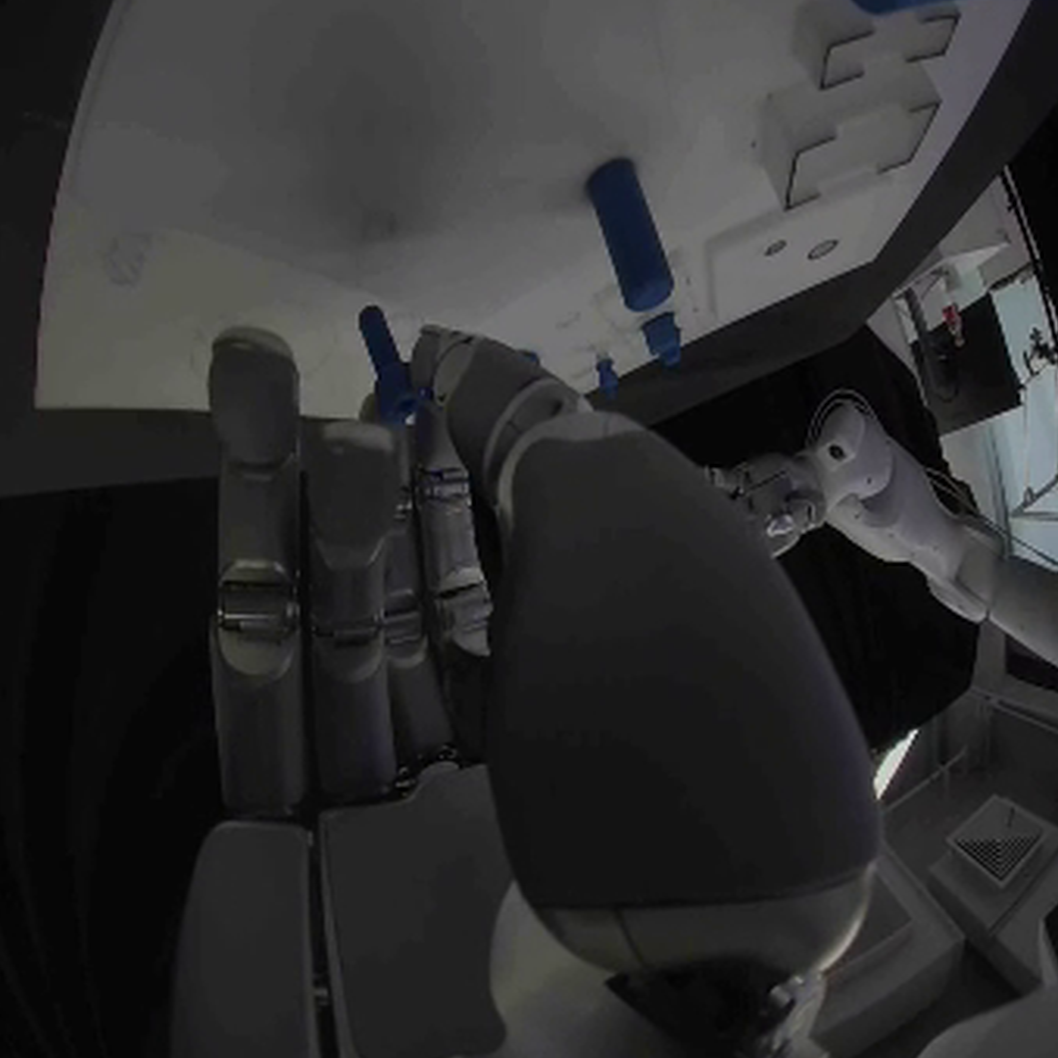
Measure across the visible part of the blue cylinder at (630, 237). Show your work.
True size ≈ 3.9 cm
Opposite edges: (606, 163), (654, 308)
Apparent size = √((654 − 606)² + (308 − 163)²) = 153 px
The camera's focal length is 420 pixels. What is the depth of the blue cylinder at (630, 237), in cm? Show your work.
Depth = focal length × true size / apparent size = 420 × 3.9 / 153 = 10.7 cm
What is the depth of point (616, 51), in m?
0.073
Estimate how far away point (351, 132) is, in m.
0.072
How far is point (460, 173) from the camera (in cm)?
9.7
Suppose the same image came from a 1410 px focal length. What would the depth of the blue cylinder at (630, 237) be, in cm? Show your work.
Depth = focal length × true size / apparent size = 1410 × 3.9 / 153 = 35.9 cm
